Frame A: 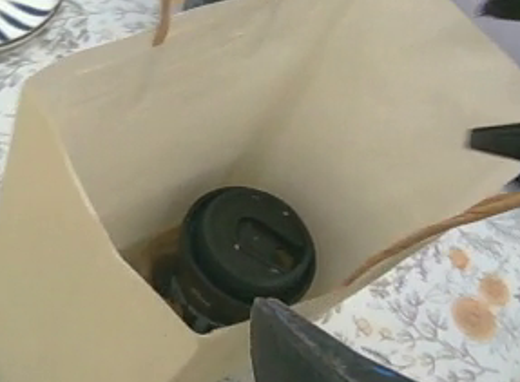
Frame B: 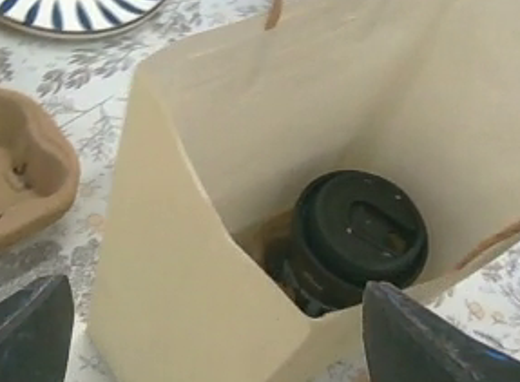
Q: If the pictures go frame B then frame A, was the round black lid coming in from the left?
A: No.
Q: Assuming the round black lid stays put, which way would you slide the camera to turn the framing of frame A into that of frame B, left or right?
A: Left.
